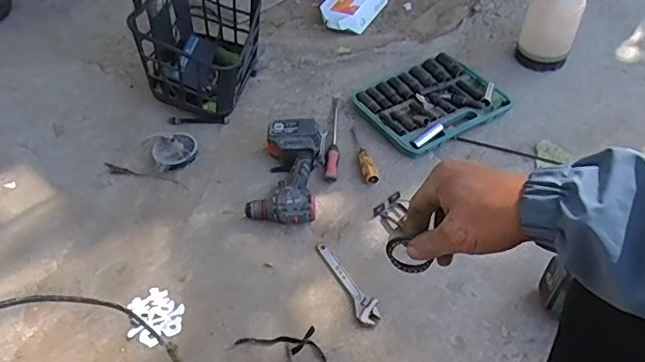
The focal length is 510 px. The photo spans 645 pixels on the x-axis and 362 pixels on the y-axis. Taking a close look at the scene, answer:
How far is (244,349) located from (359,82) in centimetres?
75.0

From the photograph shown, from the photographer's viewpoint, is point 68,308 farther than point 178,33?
No

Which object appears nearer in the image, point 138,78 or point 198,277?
point 198,277

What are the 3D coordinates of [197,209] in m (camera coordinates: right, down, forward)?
(-0.260, 0.058, 1.064)

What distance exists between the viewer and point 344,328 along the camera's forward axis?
0.882 m

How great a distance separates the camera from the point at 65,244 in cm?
102.4

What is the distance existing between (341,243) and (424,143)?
312mm

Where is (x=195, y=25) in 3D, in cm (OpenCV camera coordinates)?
(-34.6, -42.4, 138.9)

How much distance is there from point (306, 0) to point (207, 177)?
0.799 metres

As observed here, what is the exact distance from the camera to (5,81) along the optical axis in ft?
4.618

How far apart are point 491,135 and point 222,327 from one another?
2.445ft

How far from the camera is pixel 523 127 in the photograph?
120.3 cm

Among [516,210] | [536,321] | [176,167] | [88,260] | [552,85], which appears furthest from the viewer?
[552,85]

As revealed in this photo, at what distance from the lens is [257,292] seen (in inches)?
37.09

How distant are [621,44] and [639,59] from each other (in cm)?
8.1

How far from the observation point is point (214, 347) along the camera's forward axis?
0.866 metres

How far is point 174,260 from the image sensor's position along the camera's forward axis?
981 millimetres

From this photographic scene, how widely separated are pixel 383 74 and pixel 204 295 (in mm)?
737

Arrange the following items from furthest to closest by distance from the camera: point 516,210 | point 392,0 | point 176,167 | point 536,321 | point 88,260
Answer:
point 392,0 > point 176,167 > point 88,260 > point 536,321 > point 516,210

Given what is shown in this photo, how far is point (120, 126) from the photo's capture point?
1.250 meters

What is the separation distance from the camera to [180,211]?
105.7 cm

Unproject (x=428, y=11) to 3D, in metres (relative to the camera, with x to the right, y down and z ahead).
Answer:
(0.329, -0.524, 1.579)
